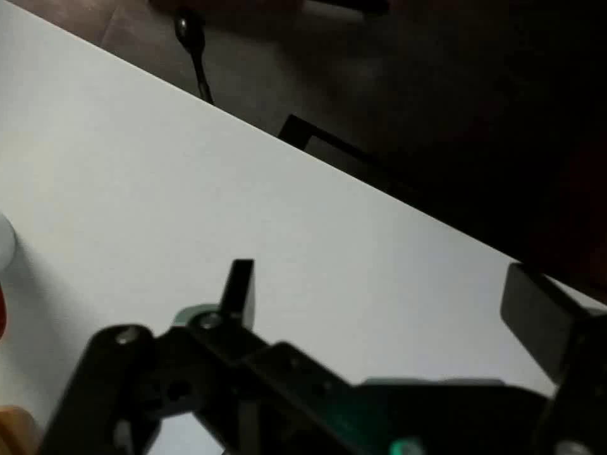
| the point at (427, 46) distance from viewpoint (cm) | 132 |
| nearest pick (the point at (555, 50), the point at (0, 280)) | point at (0, 280) |
| the point at (377, 167) camera depth (cm) | 139 |
